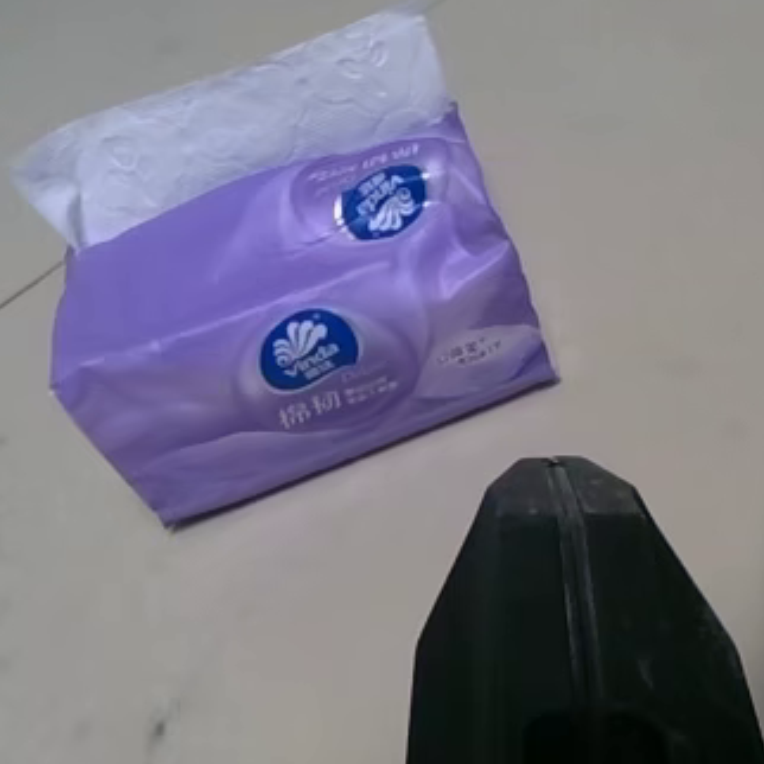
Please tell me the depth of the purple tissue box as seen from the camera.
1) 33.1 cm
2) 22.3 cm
2)
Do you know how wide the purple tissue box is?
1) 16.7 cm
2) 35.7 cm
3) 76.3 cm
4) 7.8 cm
4)
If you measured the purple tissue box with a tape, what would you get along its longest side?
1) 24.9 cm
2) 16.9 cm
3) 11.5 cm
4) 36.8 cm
3)
